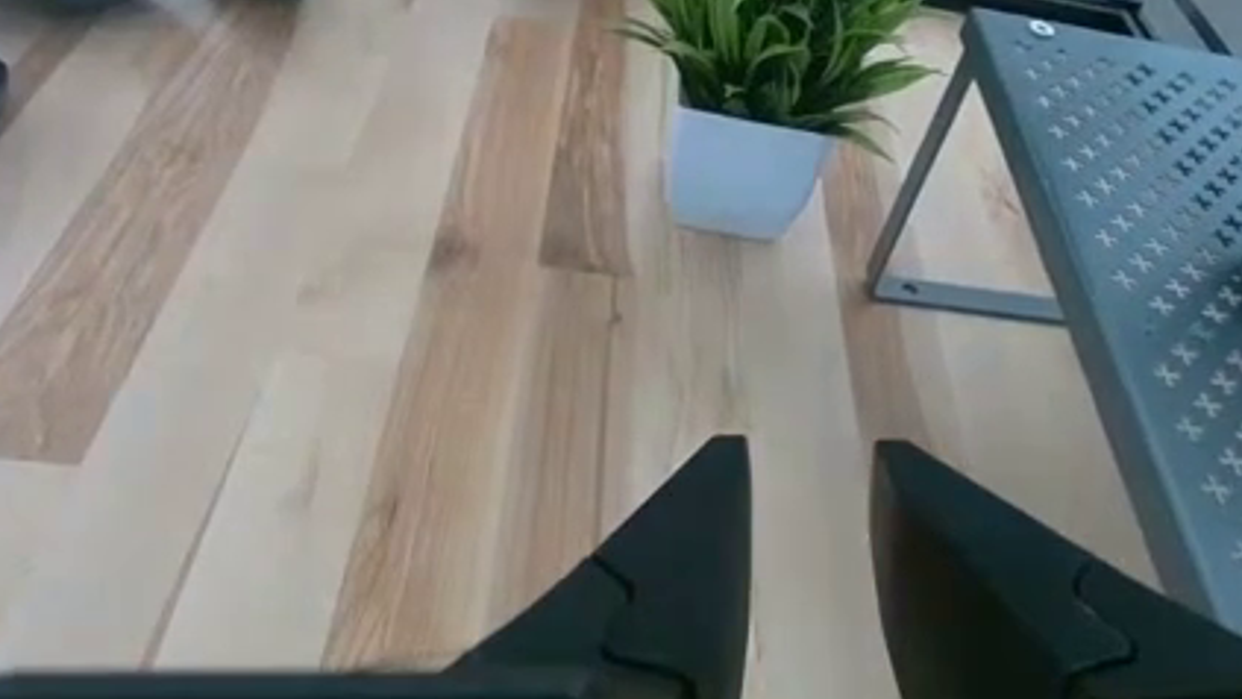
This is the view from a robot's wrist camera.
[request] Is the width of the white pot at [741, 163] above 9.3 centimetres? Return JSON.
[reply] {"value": false}
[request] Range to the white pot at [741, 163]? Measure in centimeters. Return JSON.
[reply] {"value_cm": 40.1}
